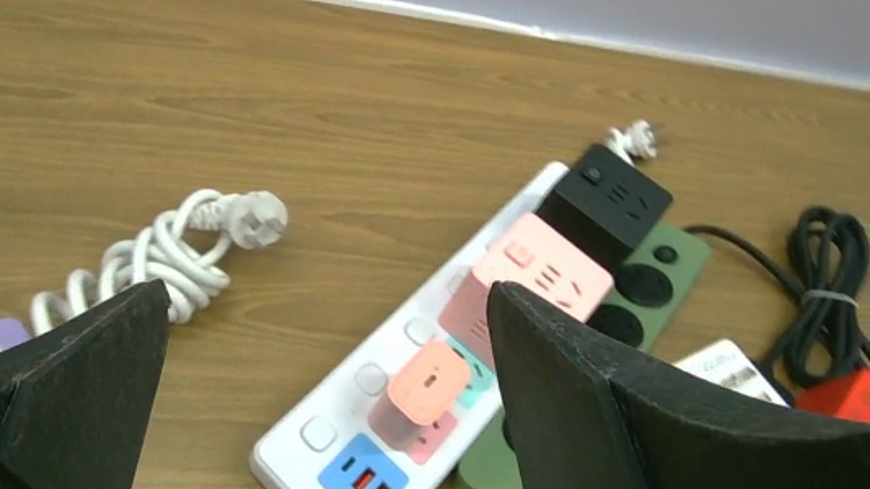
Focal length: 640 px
fingers to the purple power strip forward along the gripper's axis - 0.07 m.
the purple power strip horizontal offset from tool tip - Left: 0.16 m.
